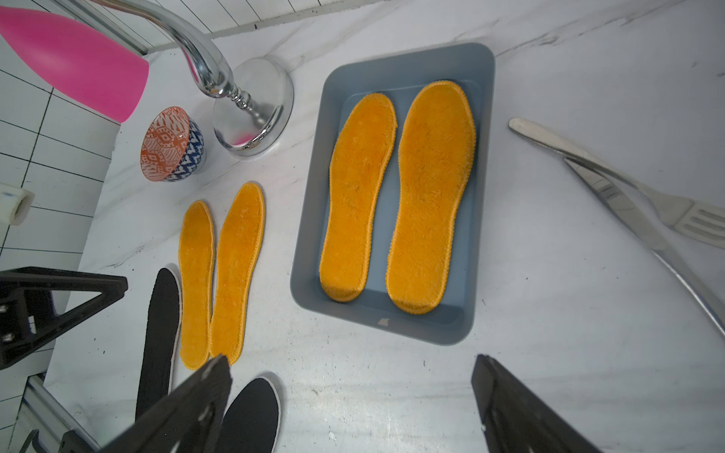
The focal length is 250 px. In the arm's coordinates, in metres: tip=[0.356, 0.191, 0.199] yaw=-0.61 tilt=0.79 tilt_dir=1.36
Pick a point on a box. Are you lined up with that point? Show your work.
Box: at (310, 219)
Where the gripper would land if it went straight down: (419, 324)
Error right in the picture ≈ -0.119 m
Error up in the picture ≈ 0.109 m
Picture right, in the arm's axes = (cos(yaw), sin(yaw)) = (cos(-0.61), sin(-0.61)) = (0.820, -0.573)
Picture up, in the arm's axes = (-sin(yaw), cos(yaw)) = (0.573, 0.820)
Move = error right × picture right + error up × picture up = -0.119 × (0.820, -0.573) + 0.109 × (0.573, 0.820) = (-0.035, 0.158) m
Target = tip + move = (0.356, 0.191) + (-0.035, 0.158) = (0.321, 0.349) m
Distance to move = √((-0.035)² + 0.158²) = 0.162 m
Lined up (within 0.02 m)? 0.162 ≥ 0.02, so no
